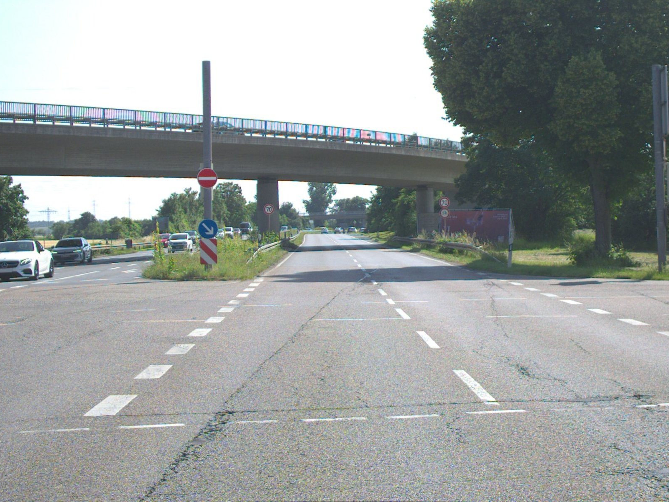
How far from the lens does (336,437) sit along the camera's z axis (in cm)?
1054

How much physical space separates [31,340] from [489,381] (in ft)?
25.7

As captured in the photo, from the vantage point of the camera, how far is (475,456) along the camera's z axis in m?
9.63

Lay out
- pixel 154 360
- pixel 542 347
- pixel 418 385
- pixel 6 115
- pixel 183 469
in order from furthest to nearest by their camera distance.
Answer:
pixel 6 115 → pixel 542 347 → pixel 154 360 → pixel 418 385 → pixel 183 469

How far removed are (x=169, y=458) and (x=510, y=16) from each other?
44.1 m

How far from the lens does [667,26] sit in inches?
1960

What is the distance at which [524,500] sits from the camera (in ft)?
26.5

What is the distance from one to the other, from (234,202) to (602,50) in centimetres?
1644

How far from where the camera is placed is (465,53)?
5362 cm

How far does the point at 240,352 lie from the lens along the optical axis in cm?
1778

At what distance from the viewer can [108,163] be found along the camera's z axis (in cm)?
7890

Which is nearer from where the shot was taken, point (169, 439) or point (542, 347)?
point (169, 439)

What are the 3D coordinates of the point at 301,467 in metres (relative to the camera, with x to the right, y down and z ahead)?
(-0.21, 1.37, 9.13)

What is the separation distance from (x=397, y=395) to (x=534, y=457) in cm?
351

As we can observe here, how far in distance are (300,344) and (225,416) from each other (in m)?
7.41

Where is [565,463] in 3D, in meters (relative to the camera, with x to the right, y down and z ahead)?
(1.51, 1.37, 9.32)

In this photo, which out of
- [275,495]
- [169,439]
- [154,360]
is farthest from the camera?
[154,360]

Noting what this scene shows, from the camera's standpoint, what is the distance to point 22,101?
68620mm

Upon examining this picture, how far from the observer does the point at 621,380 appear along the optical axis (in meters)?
14.3

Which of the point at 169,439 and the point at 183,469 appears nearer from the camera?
the point at 183,469

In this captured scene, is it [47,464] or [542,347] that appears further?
[542,347]

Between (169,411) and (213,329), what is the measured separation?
9.71m

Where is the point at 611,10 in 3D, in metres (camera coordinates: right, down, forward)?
(10.06, -8.69, 51.98)
